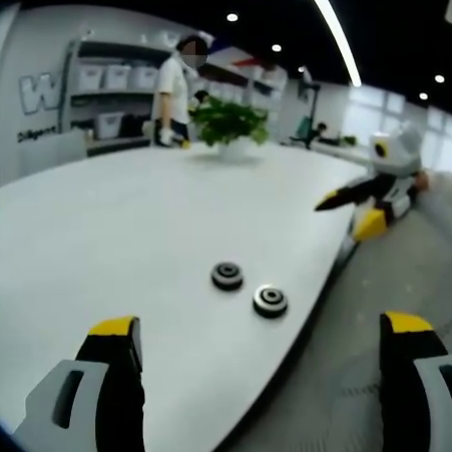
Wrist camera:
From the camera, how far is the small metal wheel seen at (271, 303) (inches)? 9.5 in
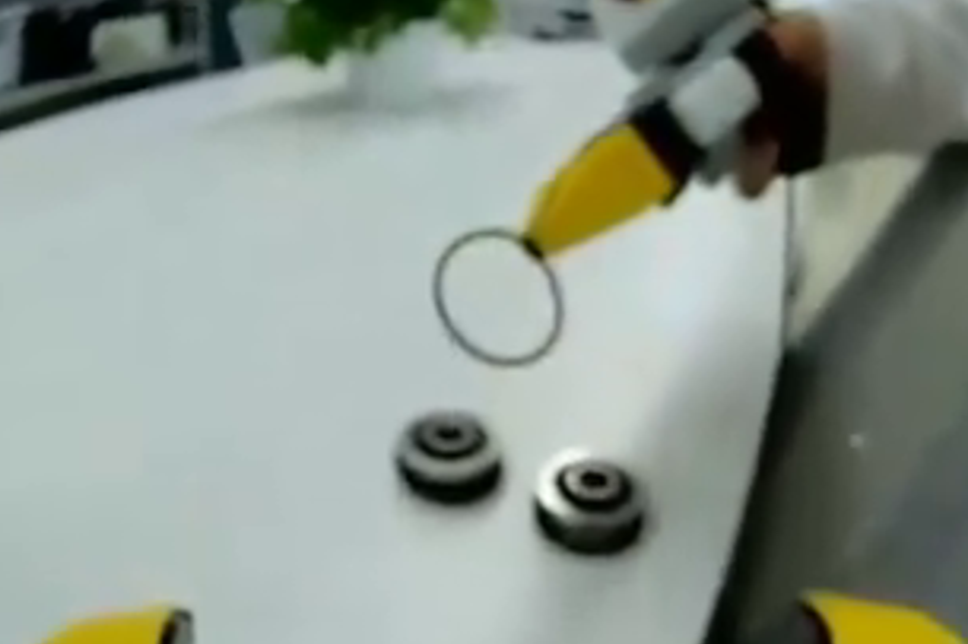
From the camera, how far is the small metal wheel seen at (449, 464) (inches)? 10.1 in
